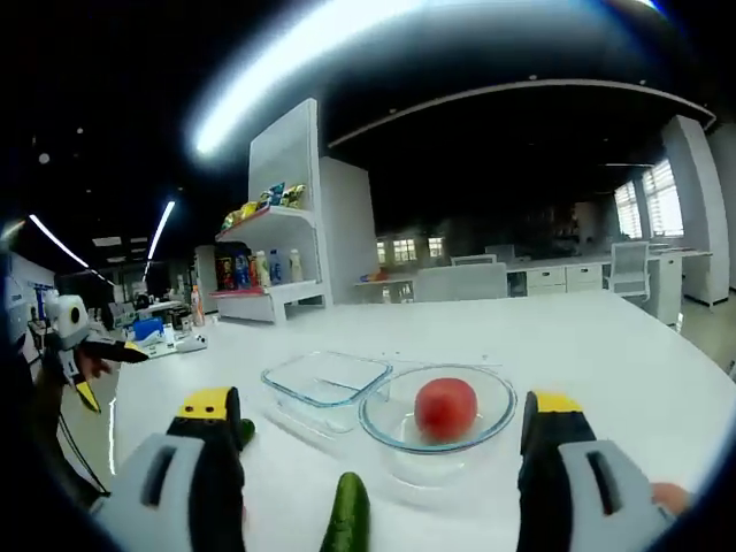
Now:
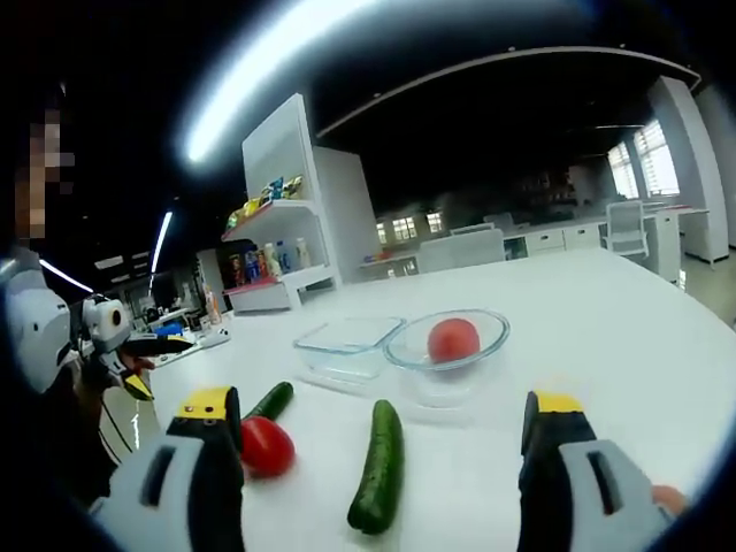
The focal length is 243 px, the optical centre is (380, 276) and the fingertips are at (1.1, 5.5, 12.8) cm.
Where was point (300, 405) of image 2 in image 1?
[261, 449]
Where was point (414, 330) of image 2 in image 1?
[400, 384]
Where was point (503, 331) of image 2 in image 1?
[508, 408]
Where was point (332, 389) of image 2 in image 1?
[298, 436]
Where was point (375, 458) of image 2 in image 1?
[333, 548]
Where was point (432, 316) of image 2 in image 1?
[424, 370]
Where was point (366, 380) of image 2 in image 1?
[337, 433]
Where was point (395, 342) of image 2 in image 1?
[375, 396]
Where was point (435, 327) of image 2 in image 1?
[426, 385]
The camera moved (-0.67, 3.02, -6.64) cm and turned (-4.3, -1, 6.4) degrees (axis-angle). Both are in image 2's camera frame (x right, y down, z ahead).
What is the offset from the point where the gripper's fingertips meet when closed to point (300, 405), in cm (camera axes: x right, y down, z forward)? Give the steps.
Match in image 1: (261, 449)
Lens distortion: too large to triangulate
Estimated depth ≈ 31.1 cm
Right of the camera ≈ -12.0 cm
Down from the camera ≈ 19.3 cm
From the fingertips = (right, down, depth) − fingertips = (-12.0, 19.3, 31.1) − (1.1, 5.5, 12.8) = (-13.1, 13.8, 18.3) cm
Is that point where the fingertips would close? no
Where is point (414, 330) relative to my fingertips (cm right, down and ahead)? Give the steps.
Match in image 1: (400, 384)
Lens distortion: too large to triangulate
Estimated depth ≈ 37.4 cm
Right of the camera ≈ 5.3 cm
Down from the camera ≈ 8.6 cm
From the fingertips = (right, down, depth) − fingertips = (5.3, 8.6, 37.4) − (1.1, 5.5, 12.8) = (4.2, 3.1, 24.6) cm
Is that point where the fingertips would close? no
